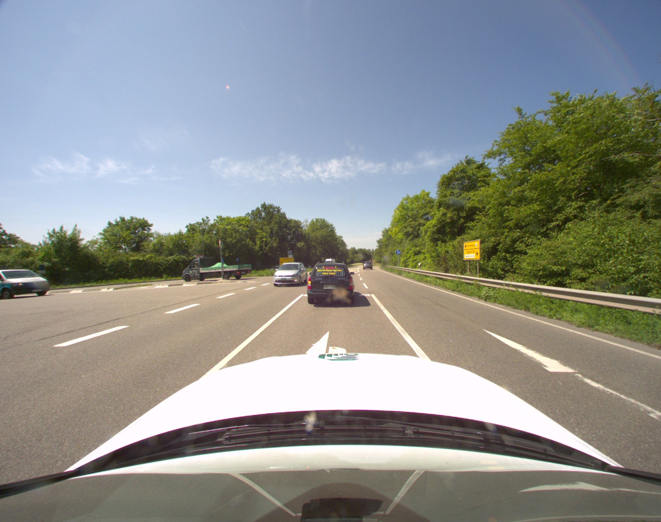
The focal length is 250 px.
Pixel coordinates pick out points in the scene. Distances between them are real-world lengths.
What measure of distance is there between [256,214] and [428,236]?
41.1 metres

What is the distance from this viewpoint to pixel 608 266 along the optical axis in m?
7.47

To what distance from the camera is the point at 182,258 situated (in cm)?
3584

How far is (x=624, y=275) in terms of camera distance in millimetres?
6613

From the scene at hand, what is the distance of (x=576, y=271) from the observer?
24.1 feet

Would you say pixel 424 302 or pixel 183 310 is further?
pixel 424 302

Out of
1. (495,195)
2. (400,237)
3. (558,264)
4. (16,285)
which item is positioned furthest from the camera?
(400,237)

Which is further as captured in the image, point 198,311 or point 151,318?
point 198,311

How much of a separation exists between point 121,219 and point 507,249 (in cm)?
5205

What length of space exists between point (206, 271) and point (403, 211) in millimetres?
28927

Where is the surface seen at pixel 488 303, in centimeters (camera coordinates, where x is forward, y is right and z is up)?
(841, 523, -148)

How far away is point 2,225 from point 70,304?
4547 cm

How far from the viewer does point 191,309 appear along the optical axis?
8126 millimetres

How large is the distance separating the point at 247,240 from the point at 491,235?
4055cm

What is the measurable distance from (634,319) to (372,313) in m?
5.25

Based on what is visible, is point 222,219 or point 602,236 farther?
point 222,219

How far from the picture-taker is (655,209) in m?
7.49

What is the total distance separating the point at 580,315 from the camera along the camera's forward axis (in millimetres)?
5708

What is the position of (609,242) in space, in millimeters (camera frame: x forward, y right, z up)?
(7163, 7956, 492)

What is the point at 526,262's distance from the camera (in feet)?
32.7

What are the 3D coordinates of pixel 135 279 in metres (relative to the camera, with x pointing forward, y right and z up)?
(32.83, -26.52, -2.59)

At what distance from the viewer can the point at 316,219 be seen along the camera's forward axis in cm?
7873

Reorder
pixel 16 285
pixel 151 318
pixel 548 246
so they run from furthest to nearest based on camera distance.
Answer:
pixel 16 285, pixel 548 246, pixel 151 318
